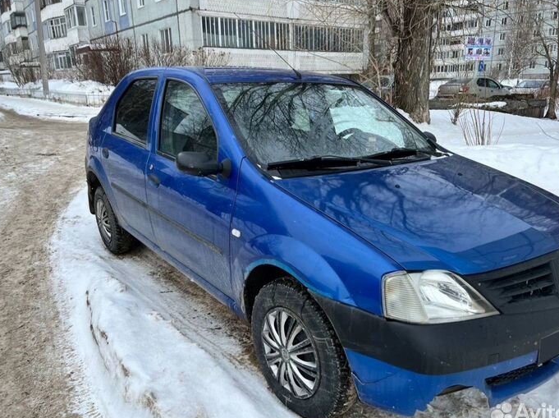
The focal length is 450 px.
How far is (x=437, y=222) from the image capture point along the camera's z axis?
88.0 inches

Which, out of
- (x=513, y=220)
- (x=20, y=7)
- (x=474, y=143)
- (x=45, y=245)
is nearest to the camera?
(x=513, y=220)

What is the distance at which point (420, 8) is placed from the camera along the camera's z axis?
10.9 metres

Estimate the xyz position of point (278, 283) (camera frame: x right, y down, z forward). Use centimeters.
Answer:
(0, 40, 239)

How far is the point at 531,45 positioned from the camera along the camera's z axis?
20.7m

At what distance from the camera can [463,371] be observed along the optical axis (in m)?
1.90

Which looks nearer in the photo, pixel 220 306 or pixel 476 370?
pixel 476 370

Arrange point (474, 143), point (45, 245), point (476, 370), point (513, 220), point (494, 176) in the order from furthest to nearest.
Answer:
point (474, 143) → point (45, 245) → point (494, 176) → point (513, 220) → point (476, 370)

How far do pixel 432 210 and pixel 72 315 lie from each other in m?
2.80

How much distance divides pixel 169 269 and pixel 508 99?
20.3 metres

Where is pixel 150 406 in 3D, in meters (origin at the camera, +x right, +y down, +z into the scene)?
(-0.70, 1.07, 2.43)

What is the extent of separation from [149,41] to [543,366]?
32.9 m

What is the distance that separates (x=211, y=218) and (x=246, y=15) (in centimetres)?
2984

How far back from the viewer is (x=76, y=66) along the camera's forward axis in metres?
33.7

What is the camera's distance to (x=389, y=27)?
39.6 feet

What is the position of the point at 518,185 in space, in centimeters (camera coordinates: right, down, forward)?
(157, -16, 295)

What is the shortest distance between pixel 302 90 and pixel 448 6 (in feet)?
31.2

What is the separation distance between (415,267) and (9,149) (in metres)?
11.6

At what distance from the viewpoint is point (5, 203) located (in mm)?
6518

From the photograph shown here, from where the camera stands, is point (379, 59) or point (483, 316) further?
point (379, 59)

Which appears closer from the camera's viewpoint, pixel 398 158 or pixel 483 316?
pixel 483 316

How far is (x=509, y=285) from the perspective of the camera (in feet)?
6.62

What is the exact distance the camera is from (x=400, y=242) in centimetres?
205
